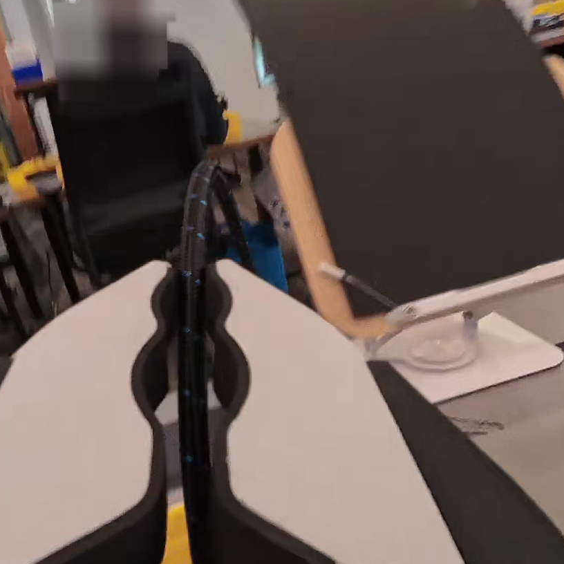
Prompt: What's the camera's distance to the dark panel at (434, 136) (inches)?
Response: Roughly 23.8in

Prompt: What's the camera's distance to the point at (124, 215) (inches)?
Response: Roughly 70.9in

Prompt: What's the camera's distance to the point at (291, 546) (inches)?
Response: Roughly 2.6in

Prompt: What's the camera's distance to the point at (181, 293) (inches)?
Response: Roughly 5.0in

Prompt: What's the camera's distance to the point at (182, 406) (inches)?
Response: Roughly 5.1in

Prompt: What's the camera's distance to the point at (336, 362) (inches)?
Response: Roughly 3.8in

